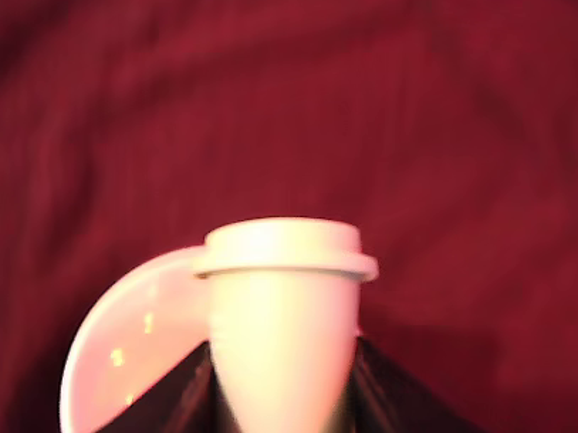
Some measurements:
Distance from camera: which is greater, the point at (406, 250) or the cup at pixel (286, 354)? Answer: the point at (406, 250)
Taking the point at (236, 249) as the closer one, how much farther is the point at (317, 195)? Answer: about 19.0 centimetres
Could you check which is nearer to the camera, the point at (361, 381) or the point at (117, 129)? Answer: the point at (361, 381)
